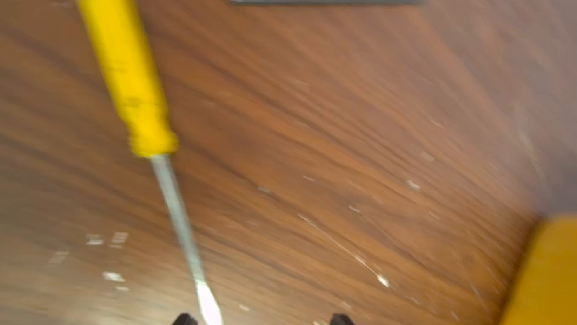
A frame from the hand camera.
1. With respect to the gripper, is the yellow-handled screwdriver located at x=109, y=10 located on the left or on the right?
left
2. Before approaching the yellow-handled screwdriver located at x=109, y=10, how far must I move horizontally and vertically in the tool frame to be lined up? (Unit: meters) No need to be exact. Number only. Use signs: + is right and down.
-0.06, -0.09
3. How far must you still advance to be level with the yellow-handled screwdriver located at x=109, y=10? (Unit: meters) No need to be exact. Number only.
0.07
